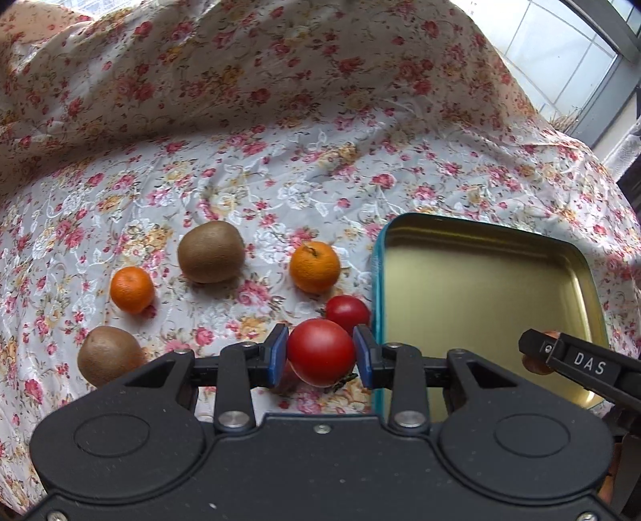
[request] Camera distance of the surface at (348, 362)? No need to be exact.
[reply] about 129 mm
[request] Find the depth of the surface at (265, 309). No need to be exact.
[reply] about 244 mm
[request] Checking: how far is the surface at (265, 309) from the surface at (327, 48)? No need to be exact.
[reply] about 303 mm
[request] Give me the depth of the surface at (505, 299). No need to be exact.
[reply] about 275 mm
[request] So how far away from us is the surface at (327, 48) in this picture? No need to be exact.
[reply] about 292 mm
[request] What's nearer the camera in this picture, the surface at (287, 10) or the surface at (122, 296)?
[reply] the surface at (122, 296)
